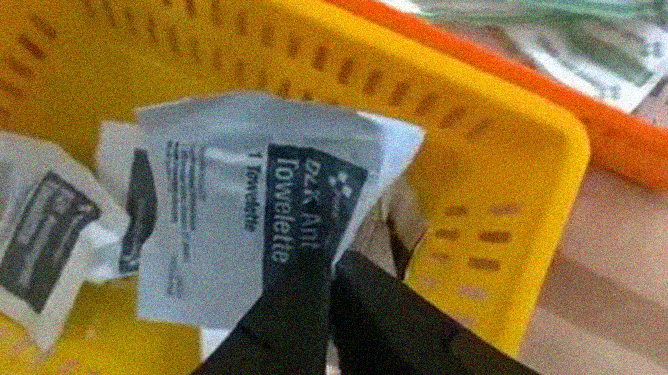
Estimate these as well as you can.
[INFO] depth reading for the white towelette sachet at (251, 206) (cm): 11.2
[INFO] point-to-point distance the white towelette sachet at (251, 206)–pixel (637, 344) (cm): 13.6
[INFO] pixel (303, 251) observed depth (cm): 10.7
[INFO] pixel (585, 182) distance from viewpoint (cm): 19.2
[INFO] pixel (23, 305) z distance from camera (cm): 16.0
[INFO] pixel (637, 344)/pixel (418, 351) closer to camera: pixel (418, 351)
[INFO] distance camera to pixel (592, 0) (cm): 17.0
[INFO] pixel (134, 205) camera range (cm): 16.3
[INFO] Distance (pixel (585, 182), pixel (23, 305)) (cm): 16.9
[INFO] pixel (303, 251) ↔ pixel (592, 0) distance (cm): 11.7
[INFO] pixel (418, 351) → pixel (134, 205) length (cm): 11.4
